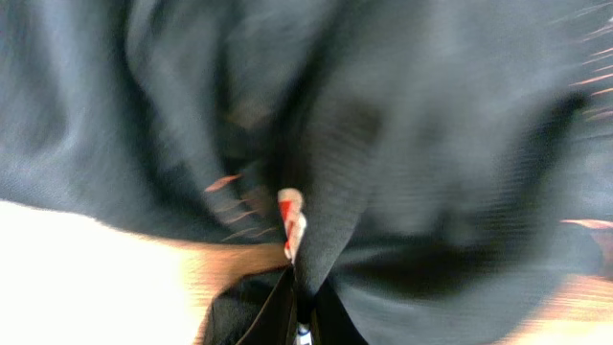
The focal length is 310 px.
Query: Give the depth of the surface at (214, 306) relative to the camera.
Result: The surface at (214, 306) sits about 4.7 inches away.
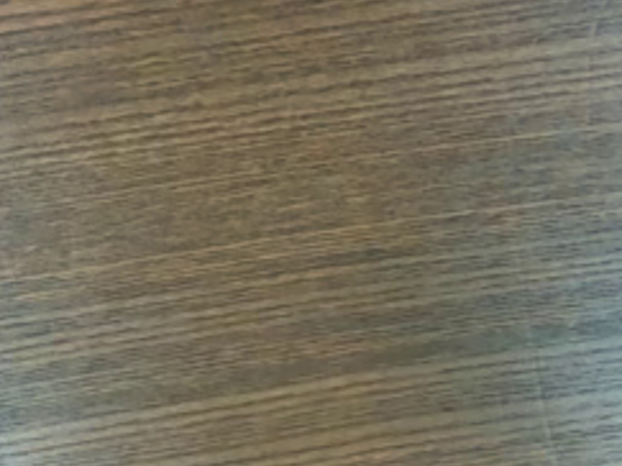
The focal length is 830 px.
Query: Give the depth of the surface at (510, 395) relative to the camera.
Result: The surface at (510, 395) sits about 7.3 inches away.
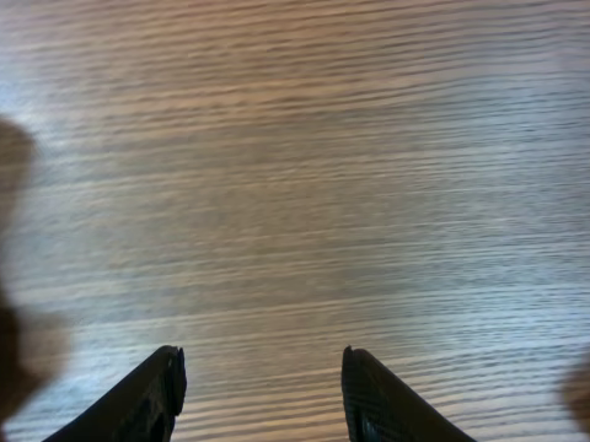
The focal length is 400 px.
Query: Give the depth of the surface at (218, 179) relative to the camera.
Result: The surface at (218, 179) sits about 6.5 inches away.
